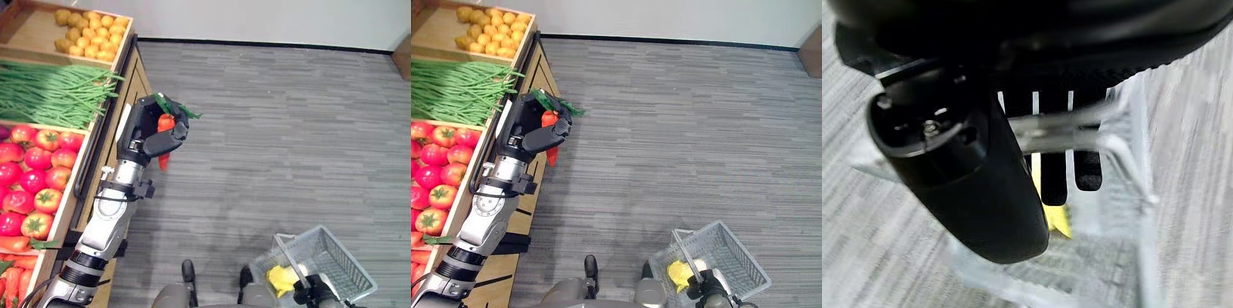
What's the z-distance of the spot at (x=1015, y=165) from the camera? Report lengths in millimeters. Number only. 65
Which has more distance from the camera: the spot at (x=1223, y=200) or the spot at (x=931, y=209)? spot at (x=1223, y=200)
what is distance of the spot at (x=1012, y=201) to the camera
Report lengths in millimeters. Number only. 65
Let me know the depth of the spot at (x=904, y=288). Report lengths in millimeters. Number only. 527
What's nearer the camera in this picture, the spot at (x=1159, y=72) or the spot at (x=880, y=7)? spot at (x=880, y=7)
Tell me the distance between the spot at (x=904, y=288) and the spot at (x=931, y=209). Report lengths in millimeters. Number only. 609
